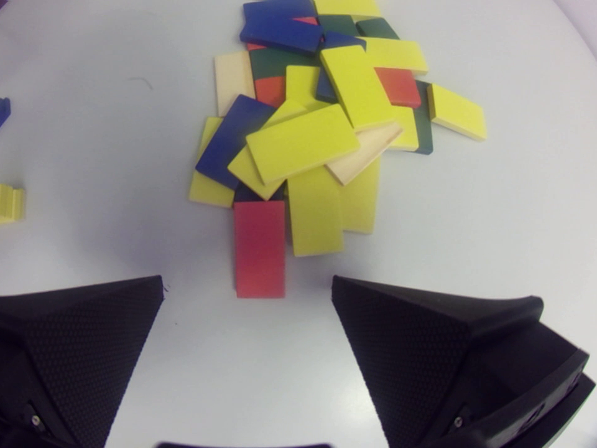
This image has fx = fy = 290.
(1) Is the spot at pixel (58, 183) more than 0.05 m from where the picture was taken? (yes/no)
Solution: yes
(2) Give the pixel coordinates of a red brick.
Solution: (260, 248)
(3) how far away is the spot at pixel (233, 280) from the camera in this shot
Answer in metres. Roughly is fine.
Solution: 0.13 m
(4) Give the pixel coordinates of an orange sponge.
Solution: not found
